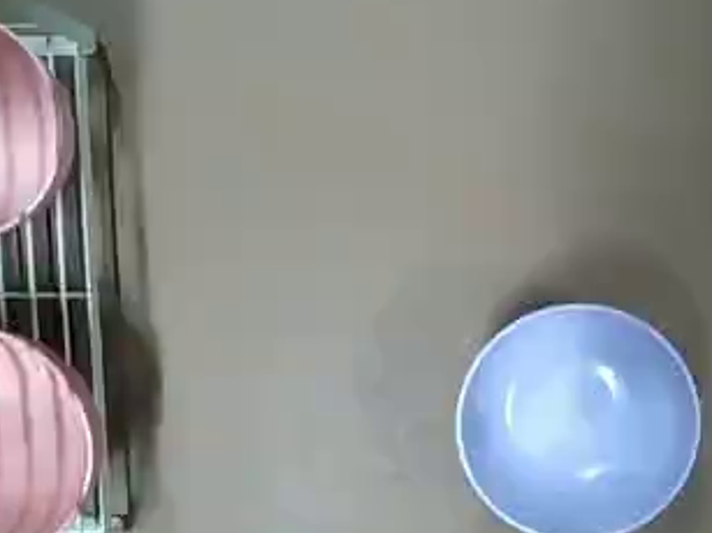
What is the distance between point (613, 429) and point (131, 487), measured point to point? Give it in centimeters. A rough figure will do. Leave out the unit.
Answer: 31
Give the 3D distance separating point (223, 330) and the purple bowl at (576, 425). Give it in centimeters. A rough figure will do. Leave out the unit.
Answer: 22
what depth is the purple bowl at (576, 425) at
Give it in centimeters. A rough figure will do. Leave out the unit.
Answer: 52
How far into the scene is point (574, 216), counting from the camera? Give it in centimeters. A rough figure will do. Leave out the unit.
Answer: 53
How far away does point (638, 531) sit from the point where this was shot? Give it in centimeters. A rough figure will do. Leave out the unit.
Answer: 53
